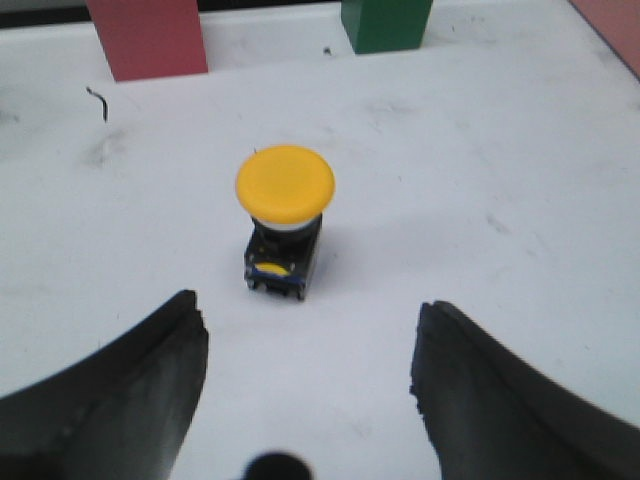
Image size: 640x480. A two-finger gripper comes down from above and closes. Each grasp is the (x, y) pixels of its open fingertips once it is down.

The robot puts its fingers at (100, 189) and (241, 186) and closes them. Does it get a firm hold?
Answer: No

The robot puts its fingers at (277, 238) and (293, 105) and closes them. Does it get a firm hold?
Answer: No

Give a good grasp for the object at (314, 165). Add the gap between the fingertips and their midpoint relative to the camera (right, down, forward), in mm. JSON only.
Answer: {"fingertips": [[214, 225], [355, 224]], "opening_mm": 60, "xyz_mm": [-15, 3, 208]}

